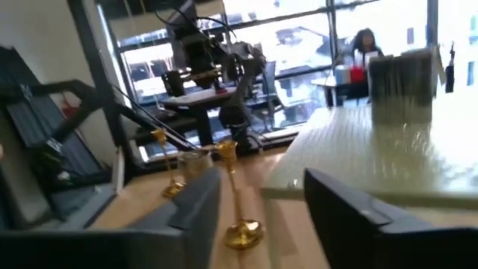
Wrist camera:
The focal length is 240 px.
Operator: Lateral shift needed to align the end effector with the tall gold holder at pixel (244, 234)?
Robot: 0.4 inches to the left
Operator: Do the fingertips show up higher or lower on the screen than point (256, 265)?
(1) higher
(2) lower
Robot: (1)
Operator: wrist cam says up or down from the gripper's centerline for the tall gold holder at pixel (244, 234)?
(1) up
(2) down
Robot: (2)
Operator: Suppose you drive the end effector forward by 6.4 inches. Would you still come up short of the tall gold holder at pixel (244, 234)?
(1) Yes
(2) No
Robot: (1)
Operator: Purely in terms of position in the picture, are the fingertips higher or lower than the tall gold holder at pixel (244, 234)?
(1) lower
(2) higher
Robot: (2)
